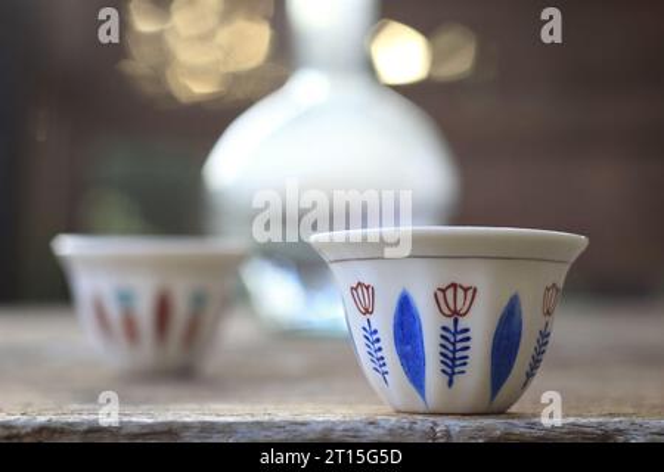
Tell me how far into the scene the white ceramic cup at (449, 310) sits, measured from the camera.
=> That's 0.368 metres.
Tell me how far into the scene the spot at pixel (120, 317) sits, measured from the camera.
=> That's 0.531 metres.
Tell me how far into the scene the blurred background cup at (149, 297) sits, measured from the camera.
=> That's 0.532 metres.
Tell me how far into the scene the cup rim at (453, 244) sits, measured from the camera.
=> That's 0.363 metres.
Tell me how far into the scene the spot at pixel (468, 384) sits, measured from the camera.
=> That's 0.369 metres.
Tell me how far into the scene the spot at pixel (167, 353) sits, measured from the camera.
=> That's 0.532 metres.
